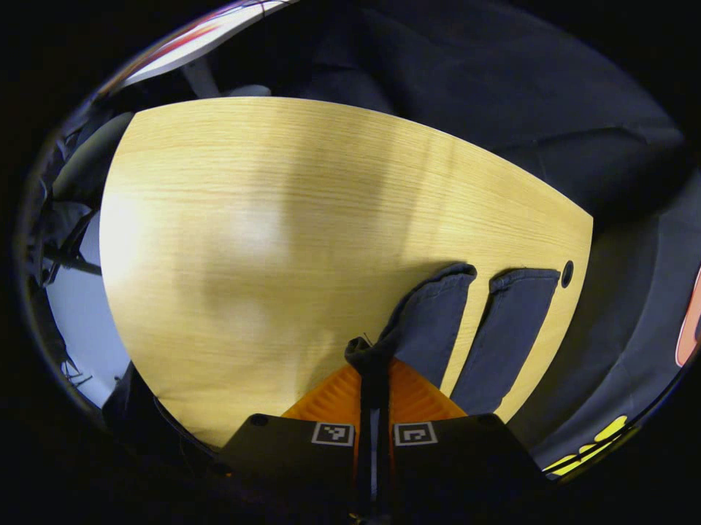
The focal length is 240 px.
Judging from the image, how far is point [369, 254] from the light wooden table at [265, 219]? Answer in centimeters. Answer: 6.8
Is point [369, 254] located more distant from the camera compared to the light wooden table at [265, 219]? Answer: yes
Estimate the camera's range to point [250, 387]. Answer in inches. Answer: 5.7
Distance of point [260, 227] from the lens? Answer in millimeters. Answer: 124
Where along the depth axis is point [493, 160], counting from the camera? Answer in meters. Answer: 0.153
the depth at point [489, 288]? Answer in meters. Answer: 0.185
